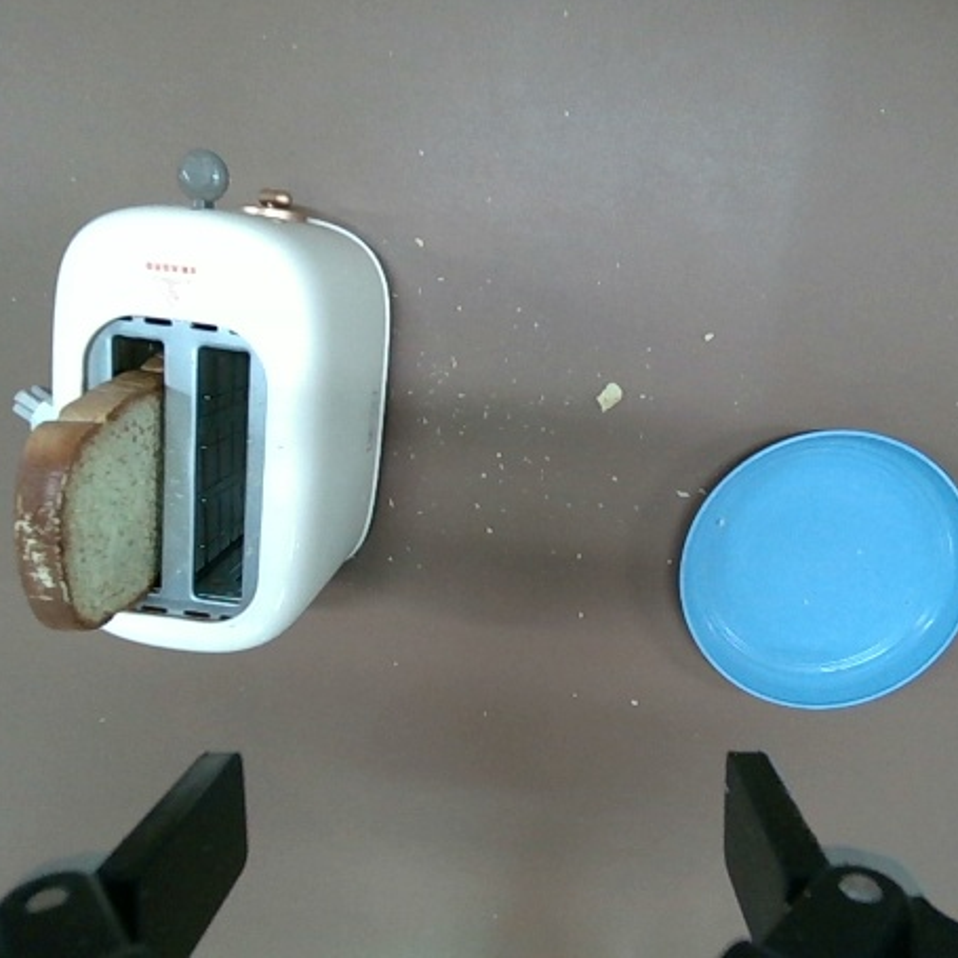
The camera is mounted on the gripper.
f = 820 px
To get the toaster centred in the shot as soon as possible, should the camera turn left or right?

left

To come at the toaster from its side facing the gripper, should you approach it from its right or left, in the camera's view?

right

